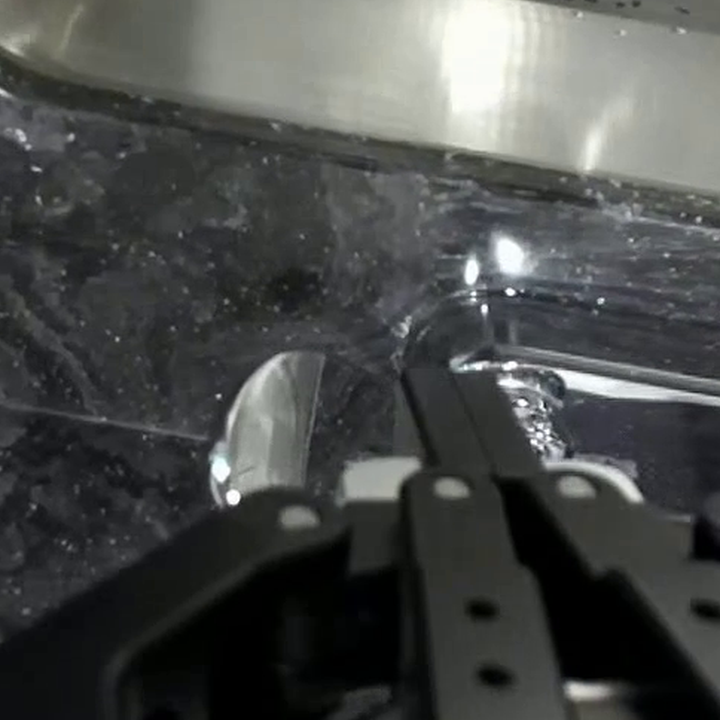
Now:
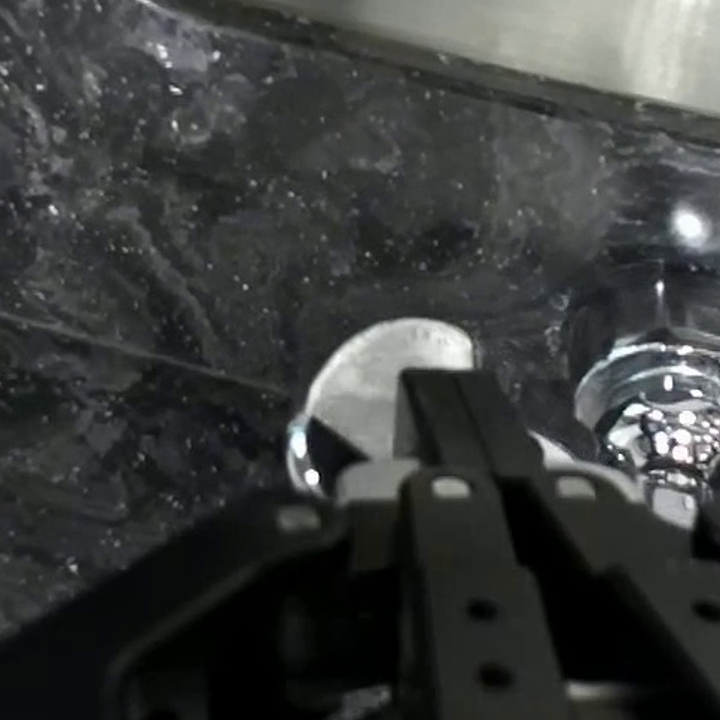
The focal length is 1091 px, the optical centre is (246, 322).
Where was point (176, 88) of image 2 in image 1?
[37, 167]
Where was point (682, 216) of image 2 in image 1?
[495, 249]
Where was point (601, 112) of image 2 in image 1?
[416, 165]
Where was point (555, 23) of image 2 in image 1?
[374, 81]
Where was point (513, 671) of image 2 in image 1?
on the gripper
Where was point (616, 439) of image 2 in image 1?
hidden
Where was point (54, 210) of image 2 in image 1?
out of view
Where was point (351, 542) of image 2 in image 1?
on the gripper
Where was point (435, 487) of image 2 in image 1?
on the gripper
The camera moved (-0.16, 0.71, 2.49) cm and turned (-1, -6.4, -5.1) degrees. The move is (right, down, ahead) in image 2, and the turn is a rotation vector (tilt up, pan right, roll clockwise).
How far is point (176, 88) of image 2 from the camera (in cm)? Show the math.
Same point in image 1: (37, 167)
Lens distortion: small
Corrected for the turn = (37, 167) rotated by (1, 6.4, 5.1) degrees = (176, 137)
Shift in y = 137 - 88 = 49 px
Pixels from centre = 137 - 322 = -185 px
Depth = (focal length × move down - pixels from centre × move ahead) / shift = (1091 × 0.71 - (-185) × 2.49) / 49 = (774.61 - (-460.65)) / 49 = 1235.26 / 49 = 25.2 cm
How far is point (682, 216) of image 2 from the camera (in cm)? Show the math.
Same point in image 1: (495, 249)
Lens distortion: small
Corrected for the turn = (495, 249) rotated by (1, 6.4, 5.1) degrees = (634, 256)
Shift in x = 634 - 682 = -48 px
Pixels from centre = 634 - 246 = 388 px
Depth = (focal length × move right - pixels from centre × move ahead) / shift = (1091 × (-0.16) - 388 × 2.49) / (-48) = (-174.56 - 966.12) / (-48) = -1140.68 / (-48) = 23.8 cm
